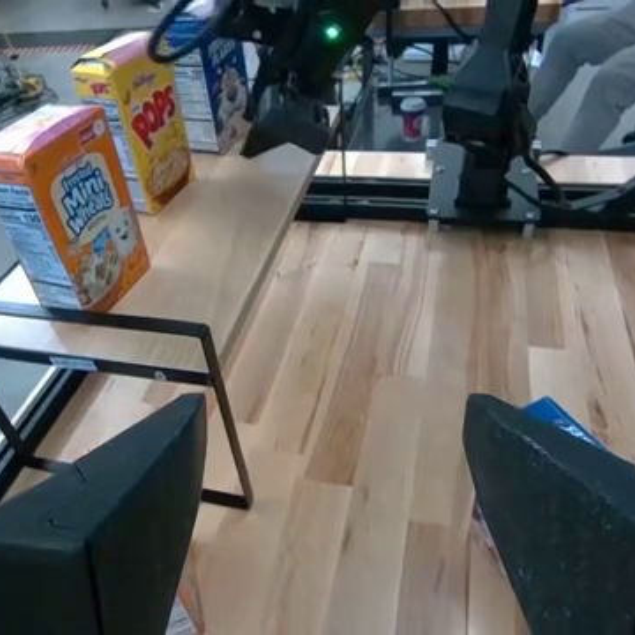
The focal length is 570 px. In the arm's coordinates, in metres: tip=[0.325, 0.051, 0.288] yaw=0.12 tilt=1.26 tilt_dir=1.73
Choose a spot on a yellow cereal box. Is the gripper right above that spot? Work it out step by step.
Yellow cereal box: pixel (120, 80)
Going straight down, the gripper lands: below the picture
Error right in the picture: about -0.141 m
Error up in the picture: about 0.362 m
Picture right, in the arm's axes = (cos(yaw), sin(yaw)) = (cos(0.12), sin(0.12)) = (0.993, 0.120)
Picture up, in the arm's axes = (-sin(yaw), cos(yaw)) = (-0.120, 0.993)
Move = error right * picture right + error up * picture up = -0.141 * (0.993, 0.120) + 0.362 * (-0.120, 0.993) = (-0.183, 0.343) m
Target = tip + move = (0.325, 0.051) + (-0.183, 0.343) = (0.142, 0.394) m
Length of the move = sqrt((-0.183)^2 + 0.343^2) = 0.389 m
Lined up (within 0.02 m)? 0.389 >= 0.02, so no
